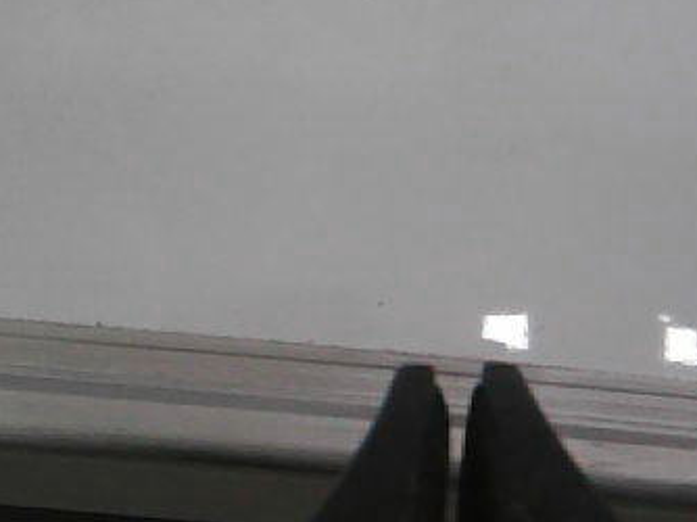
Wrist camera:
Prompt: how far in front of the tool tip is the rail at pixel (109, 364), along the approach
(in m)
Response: Still 0.054 meters.

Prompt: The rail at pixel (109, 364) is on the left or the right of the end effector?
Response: From what I can see, left.

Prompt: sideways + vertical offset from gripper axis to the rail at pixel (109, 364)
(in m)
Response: It's 0.058 meters to the left and 0.024 meters down.

